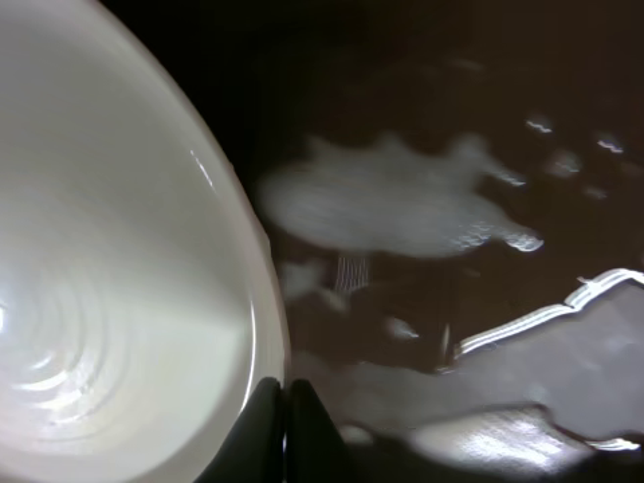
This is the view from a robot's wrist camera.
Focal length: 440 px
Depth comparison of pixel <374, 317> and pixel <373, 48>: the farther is pixel <374, 317>.
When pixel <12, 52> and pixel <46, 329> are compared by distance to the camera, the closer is pixel <12, 52>.
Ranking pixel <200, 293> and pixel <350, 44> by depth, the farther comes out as pixel <200, 293>.
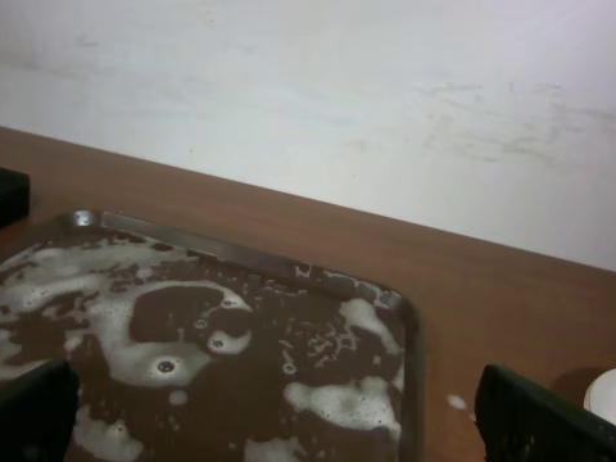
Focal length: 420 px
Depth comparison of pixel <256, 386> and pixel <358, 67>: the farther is pixel <358, 67>.
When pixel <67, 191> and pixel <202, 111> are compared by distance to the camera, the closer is pixel <67, 191>.
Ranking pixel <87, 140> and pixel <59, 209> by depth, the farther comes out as pixel <87, 140>.
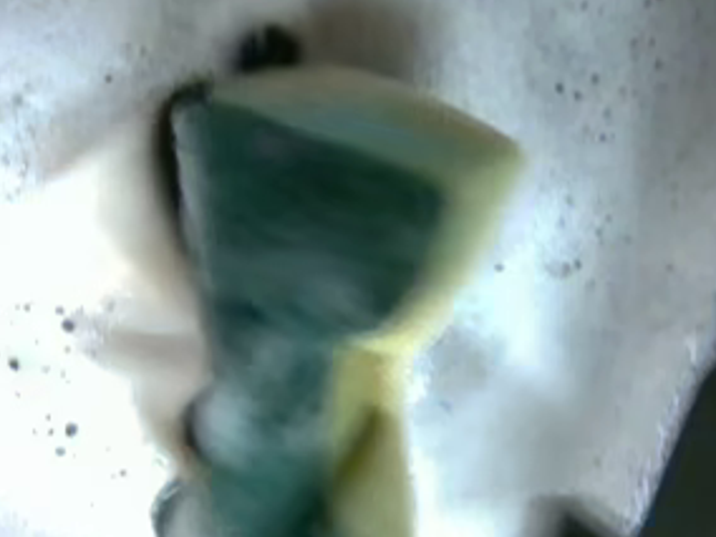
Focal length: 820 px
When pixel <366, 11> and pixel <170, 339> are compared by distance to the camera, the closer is pixel <366, 11>.
